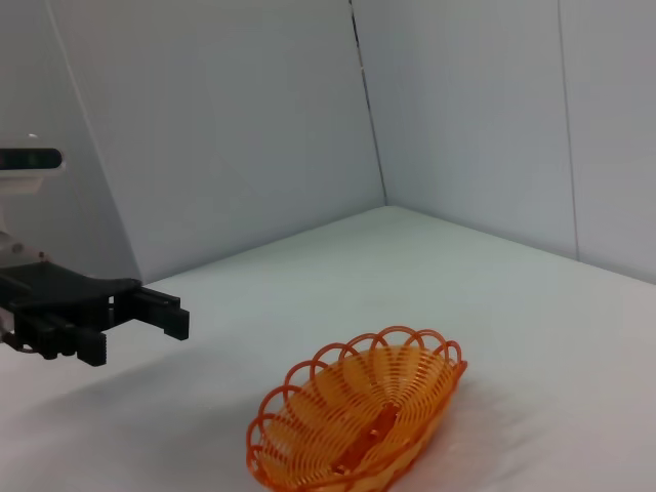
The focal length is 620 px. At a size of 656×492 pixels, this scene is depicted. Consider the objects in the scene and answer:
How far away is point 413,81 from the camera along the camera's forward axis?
0.812 meters

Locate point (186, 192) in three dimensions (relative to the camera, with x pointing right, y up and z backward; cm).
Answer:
(-20.8, 7.8, -87.2)

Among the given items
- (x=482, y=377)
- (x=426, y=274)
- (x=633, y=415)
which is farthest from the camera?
(x=426, y=274)

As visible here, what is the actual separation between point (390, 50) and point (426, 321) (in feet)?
1.374

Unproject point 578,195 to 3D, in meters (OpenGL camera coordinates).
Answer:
(0.242, 0.052, -0.621)

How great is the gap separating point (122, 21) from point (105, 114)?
11.8cm

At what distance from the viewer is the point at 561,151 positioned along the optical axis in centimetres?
62.0

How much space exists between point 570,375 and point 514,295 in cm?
14.7

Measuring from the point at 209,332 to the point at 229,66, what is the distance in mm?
386

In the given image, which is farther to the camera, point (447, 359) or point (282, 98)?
point (282, 98)

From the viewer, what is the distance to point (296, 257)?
83.8cm

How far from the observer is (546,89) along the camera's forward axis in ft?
2.001

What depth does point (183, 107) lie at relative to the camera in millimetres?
842

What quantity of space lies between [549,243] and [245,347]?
34.7cm

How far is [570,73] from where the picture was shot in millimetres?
576

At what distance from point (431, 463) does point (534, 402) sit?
0.304ft

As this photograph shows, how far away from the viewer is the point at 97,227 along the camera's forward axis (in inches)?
45.02

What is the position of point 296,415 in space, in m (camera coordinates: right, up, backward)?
(-0.027, -0.118, -0.438)

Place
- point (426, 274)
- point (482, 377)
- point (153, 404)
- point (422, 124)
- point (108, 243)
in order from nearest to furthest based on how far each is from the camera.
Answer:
point (482, 377) < point (153, 404) < point (426, 274) < point (422, 124) < point (108, 243)

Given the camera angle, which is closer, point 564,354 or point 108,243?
point 564,354

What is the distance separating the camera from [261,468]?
0.387 meters

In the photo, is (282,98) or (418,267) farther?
(282,98)

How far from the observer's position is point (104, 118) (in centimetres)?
81.1
